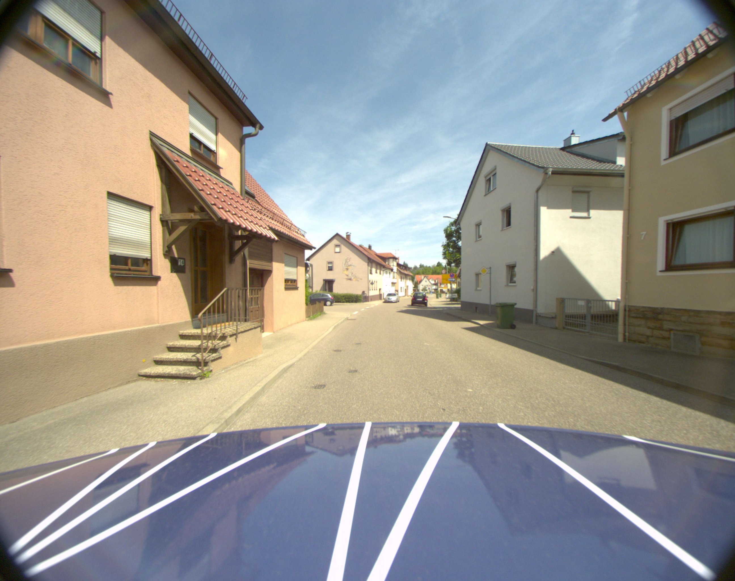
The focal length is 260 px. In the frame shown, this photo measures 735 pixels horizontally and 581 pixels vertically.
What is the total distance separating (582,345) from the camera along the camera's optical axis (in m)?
8.32

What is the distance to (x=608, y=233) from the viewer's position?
11.4 m

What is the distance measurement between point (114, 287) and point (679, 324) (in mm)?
11462

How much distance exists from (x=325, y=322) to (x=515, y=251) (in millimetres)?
9993

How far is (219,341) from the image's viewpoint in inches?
184

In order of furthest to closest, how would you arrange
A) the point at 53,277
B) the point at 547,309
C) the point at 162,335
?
the point at 547,309 > the point at 162,335 > the point at 53,277

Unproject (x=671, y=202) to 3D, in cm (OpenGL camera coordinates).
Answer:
(752, 225, -640)

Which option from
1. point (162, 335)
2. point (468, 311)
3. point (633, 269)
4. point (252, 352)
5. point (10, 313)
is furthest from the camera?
point (468, 311)

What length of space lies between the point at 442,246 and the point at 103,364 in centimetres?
2196

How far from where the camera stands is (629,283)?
24.1 ft

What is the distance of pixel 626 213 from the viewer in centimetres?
738

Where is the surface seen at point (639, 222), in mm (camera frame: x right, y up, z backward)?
(7467, 1953, -7121)

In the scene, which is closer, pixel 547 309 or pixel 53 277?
pixel 53 277

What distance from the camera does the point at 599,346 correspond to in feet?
26.4

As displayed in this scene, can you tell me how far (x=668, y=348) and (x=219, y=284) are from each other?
1112 centimetres

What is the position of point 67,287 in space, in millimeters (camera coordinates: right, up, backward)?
(-3865, 72, -3310)

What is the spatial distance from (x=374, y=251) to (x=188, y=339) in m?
55.4

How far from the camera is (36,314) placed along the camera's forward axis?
304 centimetres

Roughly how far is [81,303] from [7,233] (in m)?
1.02

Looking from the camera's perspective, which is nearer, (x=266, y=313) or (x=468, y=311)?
(x=266, y=313)

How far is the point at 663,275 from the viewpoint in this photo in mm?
6600

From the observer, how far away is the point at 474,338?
9462mm

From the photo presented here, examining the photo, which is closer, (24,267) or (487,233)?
(24,267)
